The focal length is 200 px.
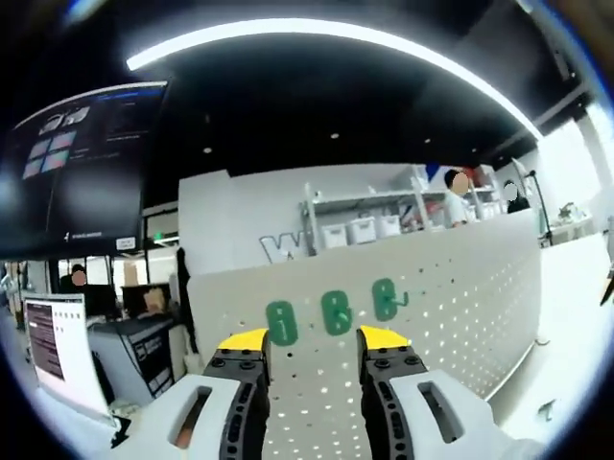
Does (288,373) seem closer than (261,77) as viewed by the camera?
Yes

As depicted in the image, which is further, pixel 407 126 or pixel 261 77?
pixel 407 126

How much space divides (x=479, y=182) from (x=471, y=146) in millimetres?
1131

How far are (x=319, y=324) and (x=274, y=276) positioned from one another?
0.204ft

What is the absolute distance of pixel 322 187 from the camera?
2.917m

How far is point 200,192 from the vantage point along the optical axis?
2537 millimetres

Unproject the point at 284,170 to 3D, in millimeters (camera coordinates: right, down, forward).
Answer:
(-381, -965, 2909)

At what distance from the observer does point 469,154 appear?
10.073 feet

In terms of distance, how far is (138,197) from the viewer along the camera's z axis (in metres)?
0.208

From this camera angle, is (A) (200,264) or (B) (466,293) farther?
(A) (200,264)

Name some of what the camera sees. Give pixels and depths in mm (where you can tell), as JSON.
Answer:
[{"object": "white pegboard", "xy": [451, 316], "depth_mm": 197}, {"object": "large dark screen", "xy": [77, 172]}]

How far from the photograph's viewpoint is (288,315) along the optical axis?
0.581ft

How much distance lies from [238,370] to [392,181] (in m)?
3.500

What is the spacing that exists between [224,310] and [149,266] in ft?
12.582

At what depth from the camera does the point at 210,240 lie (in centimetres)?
242.6

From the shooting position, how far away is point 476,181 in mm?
3465

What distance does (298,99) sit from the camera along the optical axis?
1.795 meters

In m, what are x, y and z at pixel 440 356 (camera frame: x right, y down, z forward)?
(0.167, 0.155, 0.187)
